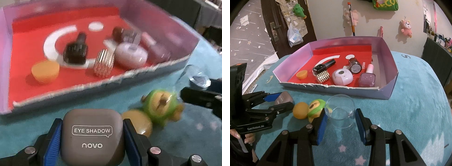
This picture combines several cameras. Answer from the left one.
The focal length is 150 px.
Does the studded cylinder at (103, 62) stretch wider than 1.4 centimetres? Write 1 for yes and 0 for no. 1
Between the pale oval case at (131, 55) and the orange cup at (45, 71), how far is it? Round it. 12 centimetres
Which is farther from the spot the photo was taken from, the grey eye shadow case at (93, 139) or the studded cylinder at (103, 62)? The studded cylinder is the more distant one.
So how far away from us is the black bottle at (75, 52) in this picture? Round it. Maybe 20 centimetres.
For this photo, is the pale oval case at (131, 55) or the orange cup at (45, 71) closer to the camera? That would be the orange cup.
